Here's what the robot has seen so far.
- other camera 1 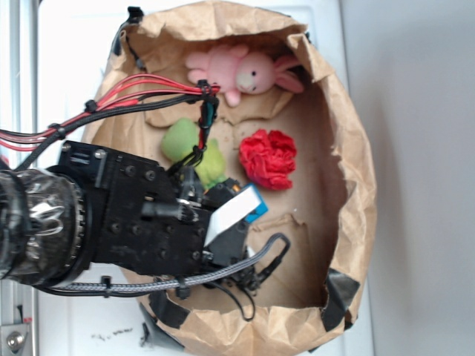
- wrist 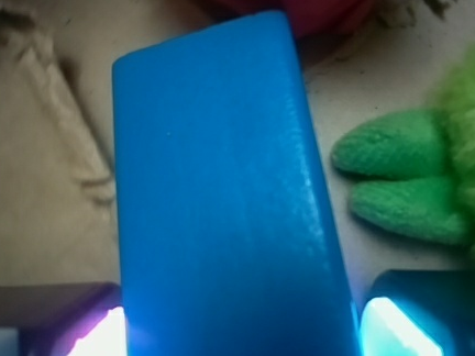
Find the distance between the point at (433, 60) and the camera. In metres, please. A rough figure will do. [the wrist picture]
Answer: 0.09 metres
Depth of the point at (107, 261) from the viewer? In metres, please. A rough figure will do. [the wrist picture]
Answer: 0.09 metres
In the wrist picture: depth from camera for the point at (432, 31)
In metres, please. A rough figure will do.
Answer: 0.09 metres
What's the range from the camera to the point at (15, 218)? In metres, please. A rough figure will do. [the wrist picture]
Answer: 0.09 metres
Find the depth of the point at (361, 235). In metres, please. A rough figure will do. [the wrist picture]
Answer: 0.08 metres
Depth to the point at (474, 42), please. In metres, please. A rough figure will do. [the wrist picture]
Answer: 0.08 metres
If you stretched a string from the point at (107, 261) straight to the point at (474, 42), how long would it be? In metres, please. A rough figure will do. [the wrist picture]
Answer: 0.10 metres
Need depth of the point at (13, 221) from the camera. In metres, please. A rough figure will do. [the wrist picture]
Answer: 0.09 metres
